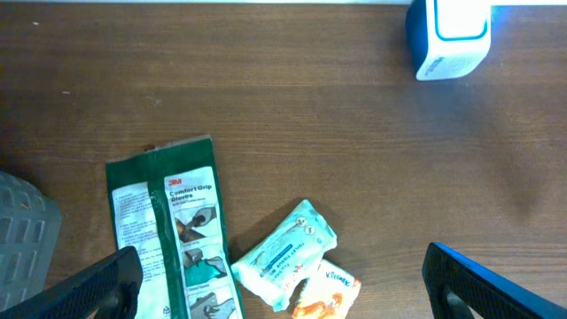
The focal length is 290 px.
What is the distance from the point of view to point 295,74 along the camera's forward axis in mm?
422

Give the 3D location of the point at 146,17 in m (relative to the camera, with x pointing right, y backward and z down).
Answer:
(-0.209, -0.432, -0.216)

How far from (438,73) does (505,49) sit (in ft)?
0.470

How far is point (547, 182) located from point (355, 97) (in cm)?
29.6

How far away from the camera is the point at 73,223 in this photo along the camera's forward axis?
35.0 cm

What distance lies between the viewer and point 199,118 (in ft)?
1.297

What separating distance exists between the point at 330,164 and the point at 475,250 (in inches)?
8.61

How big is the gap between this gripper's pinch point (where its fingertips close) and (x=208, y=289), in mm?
258

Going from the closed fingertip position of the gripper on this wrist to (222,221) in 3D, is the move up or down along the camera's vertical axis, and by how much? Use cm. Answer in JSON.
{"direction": "down", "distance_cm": 4.0}

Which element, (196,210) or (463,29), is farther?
(463,29)

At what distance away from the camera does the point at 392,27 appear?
0.455 m

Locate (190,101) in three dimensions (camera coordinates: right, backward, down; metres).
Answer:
(-0.132, -0.401, -0.082)

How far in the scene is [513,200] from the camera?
1.288 feet

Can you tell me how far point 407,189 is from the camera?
387 mm

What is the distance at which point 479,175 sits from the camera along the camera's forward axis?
0.399 metres

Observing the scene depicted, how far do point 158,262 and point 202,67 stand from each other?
0.878 ft

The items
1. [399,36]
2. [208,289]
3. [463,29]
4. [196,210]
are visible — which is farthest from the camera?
[399,36]

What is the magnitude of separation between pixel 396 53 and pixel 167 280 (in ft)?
1.458

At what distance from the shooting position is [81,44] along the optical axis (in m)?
0.414

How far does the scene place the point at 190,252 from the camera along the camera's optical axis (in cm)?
32.7

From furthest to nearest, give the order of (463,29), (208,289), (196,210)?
1. (463,29)
2. (196,210)
3. (208,289)

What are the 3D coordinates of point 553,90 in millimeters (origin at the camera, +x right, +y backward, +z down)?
(417, -443, -108)

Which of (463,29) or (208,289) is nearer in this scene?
(208,289)

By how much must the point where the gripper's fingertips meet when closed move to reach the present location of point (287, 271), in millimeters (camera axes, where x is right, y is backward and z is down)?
(4, -218, 88)

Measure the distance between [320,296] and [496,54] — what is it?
0.457 meters

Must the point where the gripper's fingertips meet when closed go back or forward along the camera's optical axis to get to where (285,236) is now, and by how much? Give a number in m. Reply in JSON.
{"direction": "forward", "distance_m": 0.240}
